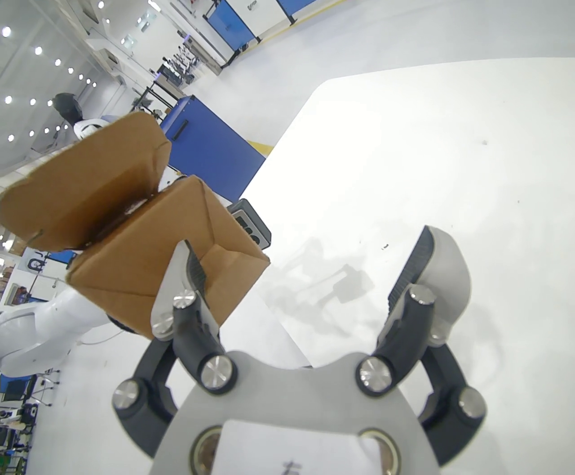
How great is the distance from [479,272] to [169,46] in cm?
682.4

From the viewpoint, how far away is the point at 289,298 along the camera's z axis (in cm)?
38.5

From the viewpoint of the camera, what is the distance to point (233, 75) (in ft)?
14.54

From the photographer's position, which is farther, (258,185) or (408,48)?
(408,48)

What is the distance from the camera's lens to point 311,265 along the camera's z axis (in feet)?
1.28

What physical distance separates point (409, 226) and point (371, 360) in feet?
1.00

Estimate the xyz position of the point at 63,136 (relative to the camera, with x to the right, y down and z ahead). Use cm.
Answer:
(-506.8, -195.0, 431.7)

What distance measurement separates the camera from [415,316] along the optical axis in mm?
65

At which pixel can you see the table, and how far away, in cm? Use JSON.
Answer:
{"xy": [404, 158], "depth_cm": 37.5}

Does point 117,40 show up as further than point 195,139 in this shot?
Yes

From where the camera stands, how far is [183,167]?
48.61 inches

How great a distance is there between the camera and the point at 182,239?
12.5cm

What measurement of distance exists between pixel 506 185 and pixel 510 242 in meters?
0.08

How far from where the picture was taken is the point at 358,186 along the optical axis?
0.41m

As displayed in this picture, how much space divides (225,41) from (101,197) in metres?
6.31

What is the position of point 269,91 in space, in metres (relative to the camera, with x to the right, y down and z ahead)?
(-0.300, -1.786, 2.850)

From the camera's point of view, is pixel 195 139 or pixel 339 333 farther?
pixel 195 139

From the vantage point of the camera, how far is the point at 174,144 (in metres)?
1.18
